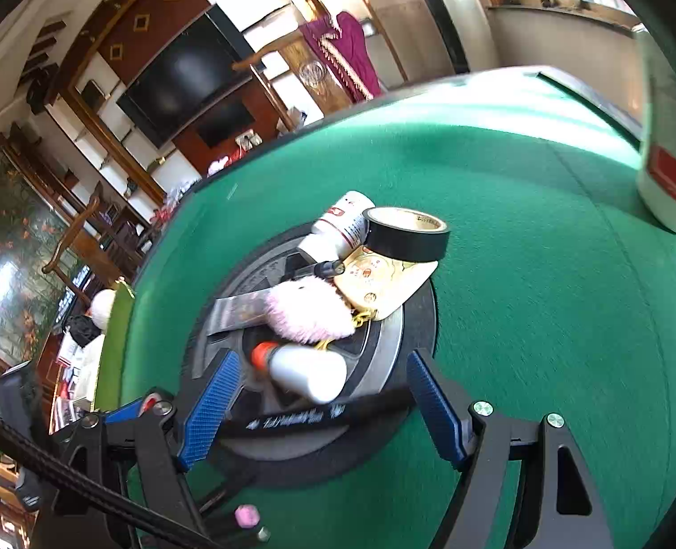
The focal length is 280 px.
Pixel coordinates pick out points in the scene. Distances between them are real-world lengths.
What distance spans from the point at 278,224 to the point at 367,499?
10.57 inches

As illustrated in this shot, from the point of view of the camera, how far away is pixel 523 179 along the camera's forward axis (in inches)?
7.10

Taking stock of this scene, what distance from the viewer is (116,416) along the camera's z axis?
0.168 meters

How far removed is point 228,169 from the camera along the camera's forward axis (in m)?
0.546

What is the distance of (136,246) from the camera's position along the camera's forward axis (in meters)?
1.474

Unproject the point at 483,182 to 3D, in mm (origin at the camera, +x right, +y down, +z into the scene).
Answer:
(122, -78, 199)

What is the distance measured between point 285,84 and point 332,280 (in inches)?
82.17

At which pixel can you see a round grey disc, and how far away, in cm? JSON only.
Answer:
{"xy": [418, 328], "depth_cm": 15.2}

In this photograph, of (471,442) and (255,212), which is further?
(255,212)

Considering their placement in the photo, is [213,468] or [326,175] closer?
[213,468]

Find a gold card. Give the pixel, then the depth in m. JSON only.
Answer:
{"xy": [380, 279], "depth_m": 0.161}

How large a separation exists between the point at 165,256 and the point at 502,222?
0.504 meters

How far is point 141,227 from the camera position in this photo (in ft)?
7.828

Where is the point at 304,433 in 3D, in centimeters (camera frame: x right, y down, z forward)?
(-1.8, 9.2, 14.0)

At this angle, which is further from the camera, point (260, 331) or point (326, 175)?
point (326, 175)

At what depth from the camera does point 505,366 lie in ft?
0.381

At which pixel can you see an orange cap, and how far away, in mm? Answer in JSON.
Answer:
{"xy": [262, 355], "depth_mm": 161}

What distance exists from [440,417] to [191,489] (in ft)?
0.636

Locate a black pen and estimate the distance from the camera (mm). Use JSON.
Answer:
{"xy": [300, 420], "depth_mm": 132}

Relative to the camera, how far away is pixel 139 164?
2.059m

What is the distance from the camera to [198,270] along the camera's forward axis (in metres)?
0.325
